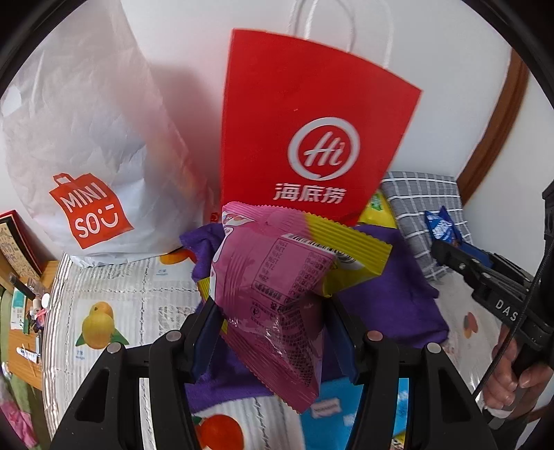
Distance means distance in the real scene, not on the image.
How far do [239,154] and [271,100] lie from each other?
6.7 cm

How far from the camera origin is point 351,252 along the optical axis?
90mm

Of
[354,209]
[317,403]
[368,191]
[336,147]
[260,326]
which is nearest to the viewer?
[260,326]

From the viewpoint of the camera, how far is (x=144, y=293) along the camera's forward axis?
229 mm

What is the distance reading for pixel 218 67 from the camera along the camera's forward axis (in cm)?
20.1

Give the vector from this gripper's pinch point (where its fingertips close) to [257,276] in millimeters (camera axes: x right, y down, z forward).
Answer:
(-6, -20, -41)

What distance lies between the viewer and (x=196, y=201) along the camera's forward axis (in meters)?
0.26

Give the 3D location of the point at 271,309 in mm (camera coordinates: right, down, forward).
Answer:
(-1, 28, 85)

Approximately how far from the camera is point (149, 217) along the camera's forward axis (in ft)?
0.65

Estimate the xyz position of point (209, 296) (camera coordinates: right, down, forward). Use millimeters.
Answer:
(-32, 28, 101)

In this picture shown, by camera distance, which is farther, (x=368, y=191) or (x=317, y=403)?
(x=368, y=191)

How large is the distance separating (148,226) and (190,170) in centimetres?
8.6

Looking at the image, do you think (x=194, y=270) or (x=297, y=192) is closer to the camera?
(x=194, y=270)

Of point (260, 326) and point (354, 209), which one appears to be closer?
point (260, 326)

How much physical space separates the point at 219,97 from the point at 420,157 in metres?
0.44

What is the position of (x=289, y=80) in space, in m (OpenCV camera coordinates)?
(0.015, -0.144, 0.151)

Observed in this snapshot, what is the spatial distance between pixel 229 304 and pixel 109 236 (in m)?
0.19

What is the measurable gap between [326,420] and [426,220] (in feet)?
0.65

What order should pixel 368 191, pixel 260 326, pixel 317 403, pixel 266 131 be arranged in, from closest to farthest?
pixel 260 326
pixel 317 403
pixel 266 131
pixel 368 191

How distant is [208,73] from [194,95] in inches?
1.42

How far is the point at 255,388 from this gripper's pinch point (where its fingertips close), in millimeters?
106

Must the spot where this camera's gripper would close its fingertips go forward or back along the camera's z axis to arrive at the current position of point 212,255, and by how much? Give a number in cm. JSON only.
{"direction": "forward", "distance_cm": 12.3}

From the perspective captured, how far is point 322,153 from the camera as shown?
0.724 ft

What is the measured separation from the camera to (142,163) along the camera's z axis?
152 mm

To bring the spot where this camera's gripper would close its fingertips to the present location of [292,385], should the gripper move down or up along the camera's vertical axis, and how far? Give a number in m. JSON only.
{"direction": "down", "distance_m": 0.042}

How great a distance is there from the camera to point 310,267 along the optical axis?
0.09 metres

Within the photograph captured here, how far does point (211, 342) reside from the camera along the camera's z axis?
8.3 cm
